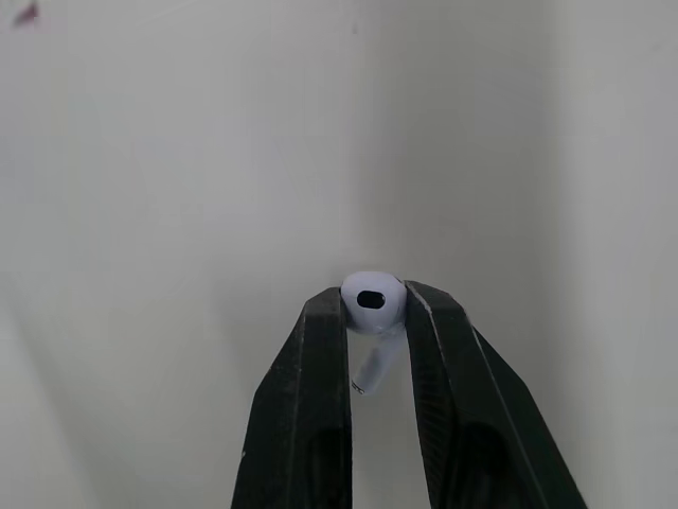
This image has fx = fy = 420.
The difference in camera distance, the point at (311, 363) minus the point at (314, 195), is -0.04 metres.
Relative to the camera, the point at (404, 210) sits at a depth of 0.11 metres.
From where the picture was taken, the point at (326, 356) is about 0.07 metres away.
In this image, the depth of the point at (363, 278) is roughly 0.10 metres.
